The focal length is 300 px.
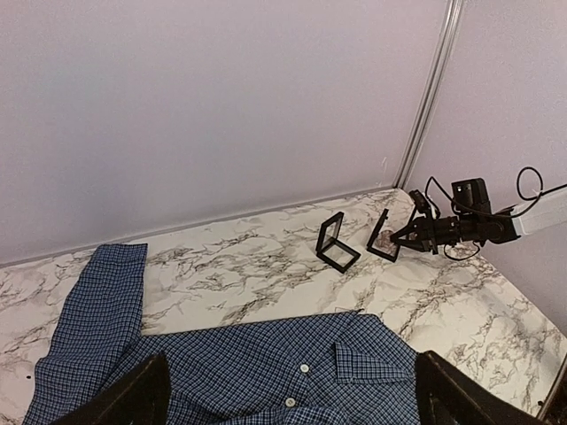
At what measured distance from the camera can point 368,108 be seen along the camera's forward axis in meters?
0.709

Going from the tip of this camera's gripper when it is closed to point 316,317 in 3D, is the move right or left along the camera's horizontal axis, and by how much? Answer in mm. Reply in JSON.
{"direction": "right", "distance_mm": 42}

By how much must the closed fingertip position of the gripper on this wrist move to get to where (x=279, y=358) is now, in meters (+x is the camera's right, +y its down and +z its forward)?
(-0.014, 0.137, 0.282)

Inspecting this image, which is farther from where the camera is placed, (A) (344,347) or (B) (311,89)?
(B) (311,89)

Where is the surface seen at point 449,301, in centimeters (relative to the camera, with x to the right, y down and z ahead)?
(33.5, 17.5, 54.9)

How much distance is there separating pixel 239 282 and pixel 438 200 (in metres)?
0.662

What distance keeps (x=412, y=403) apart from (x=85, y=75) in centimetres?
72.1

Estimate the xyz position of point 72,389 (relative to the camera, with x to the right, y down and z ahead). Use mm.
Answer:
(-287, 226, 277)

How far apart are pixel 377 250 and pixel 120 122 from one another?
1.892 ft

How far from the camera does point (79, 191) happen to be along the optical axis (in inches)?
18.49

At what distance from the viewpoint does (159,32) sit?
393 millimetres

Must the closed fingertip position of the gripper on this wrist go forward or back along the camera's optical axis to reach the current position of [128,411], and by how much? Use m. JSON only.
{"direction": "back", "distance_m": 0.029}

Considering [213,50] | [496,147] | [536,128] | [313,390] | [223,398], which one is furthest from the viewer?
[496,147]

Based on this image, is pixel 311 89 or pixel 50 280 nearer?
pixel 50 280

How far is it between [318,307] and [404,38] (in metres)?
0.668

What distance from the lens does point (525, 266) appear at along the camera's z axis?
603 millimetres

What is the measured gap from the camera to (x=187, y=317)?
442 mm

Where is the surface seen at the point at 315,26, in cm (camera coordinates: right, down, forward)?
(5.3, -38.4, 51.5)

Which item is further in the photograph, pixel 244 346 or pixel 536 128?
pixel 536 128

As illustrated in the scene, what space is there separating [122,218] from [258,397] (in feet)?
1.430

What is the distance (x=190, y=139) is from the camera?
0.536 metres

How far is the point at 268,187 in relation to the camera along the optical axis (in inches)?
27.62

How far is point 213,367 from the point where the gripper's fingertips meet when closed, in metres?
0.324

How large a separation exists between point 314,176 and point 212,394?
56.5 cm

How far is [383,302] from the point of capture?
529 millimetres

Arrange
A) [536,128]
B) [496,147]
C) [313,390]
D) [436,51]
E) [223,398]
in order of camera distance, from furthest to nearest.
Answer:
[436,51]
[496,147]
[536,128]
[313,390]
[223,398]

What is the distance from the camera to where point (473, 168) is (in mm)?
718
